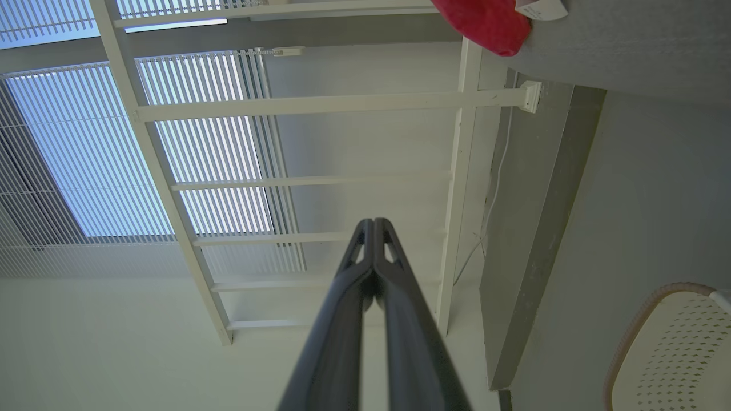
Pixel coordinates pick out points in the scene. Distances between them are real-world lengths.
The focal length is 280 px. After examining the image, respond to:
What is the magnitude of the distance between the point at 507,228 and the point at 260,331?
95.4 centimetres

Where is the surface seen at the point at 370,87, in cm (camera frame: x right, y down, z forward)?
(1.9, -36.4, 87.2)

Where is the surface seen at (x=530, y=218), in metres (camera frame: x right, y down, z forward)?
(0.433, 0.039, 0.724)

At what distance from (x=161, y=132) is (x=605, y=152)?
110.1 cm

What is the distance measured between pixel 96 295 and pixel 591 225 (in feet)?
5.833

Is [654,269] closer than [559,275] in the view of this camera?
Yes

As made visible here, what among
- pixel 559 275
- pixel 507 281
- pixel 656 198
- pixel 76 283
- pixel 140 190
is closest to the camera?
pixel 656 198

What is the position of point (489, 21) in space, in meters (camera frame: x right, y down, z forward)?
(0.120, -0.176, 0.264)

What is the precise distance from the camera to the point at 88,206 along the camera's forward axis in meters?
1.032

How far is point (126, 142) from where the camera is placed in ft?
3.000

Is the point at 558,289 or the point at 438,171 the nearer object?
the point at 558,289

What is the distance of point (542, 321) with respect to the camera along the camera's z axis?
0.745 meters

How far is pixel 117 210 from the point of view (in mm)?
1048

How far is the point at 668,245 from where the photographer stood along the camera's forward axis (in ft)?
1.361

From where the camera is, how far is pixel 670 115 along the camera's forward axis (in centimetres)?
39.8

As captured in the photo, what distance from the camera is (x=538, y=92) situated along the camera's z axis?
1.930 ft

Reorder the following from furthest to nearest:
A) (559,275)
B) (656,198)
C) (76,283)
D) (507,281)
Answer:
1. (76,283)
2. (507,281)
3. (559,275)
4. (656,198)

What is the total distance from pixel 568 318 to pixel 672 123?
46.2 centimetres

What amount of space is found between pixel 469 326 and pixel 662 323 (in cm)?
79.6

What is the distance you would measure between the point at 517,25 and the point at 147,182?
1197 mm

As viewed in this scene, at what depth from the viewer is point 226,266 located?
3.511 ft

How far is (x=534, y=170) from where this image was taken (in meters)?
0.661

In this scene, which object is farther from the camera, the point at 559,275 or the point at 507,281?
the point at 507,281
